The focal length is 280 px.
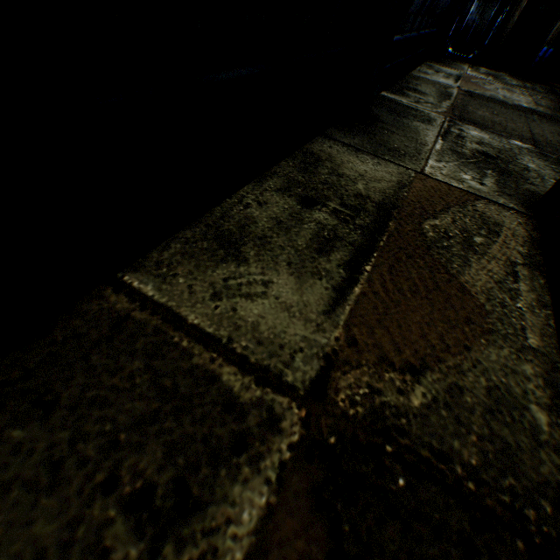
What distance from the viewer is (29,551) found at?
1232 mm

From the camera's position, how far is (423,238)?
3385 mm

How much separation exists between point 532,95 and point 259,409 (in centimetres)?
1735

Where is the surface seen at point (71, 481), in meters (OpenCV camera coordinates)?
(-1.05, 1.01, 1.41)

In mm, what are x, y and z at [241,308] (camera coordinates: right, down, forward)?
(-315, 230, 2268)

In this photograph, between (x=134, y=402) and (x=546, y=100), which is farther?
(x=546, y=100)

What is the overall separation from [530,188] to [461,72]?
1213 cm

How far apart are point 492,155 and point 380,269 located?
520 centimetres

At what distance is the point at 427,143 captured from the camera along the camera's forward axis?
5.70 metres

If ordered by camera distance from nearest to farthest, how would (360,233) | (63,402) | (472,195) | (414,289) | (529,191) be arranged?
(63,402), (414,289), (360,233), (472,195), (529,191)

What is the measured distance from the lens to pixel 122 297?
2154mm

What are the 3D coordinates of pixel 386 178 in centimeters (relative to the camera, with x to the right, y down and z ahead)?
(164, -157, 431)

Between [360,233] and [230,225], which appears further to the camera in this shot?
[360,233]

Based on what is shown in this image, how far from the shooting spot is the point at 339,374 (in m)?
2.04

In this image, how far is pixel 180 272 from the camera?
2408mm

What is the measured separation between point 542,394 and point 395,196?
2761 millimetres

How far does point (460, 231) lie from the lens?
3.64 meters

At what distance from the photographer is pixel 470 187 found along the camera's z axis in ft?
15.1

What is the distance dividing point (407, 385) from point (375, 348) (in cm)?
33

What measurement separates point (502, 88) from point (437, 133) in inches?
377

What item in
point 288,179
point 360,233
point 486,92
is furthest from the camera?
point 486,92

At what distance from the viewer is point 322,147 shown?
4.67 meters

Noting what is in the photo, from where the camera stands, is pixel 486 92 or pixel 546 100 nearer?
pixel 486 92
